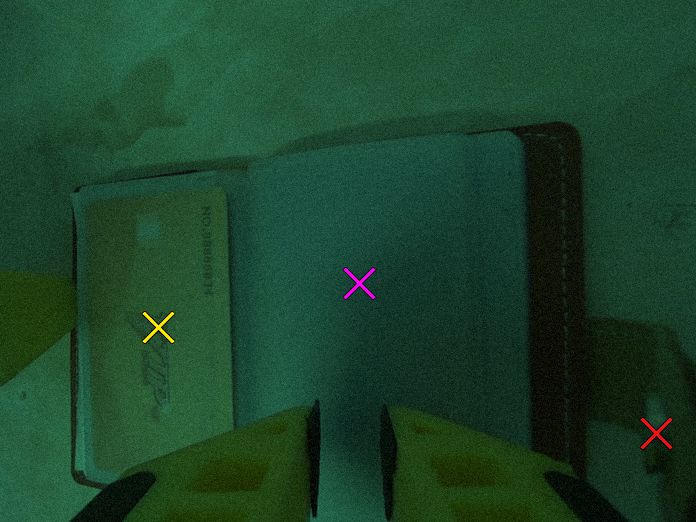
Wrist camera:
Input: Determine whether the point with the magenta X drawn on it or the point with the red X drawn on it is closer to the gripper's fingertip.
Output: point with the magenta X drawn on it
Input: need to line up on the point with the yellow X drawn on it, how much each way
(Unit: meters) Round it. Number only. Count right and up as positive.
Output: [-0.06, 0.00]
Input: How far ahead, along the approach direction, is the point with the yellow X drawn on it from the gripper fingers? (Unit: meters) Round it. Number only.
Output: 0.04
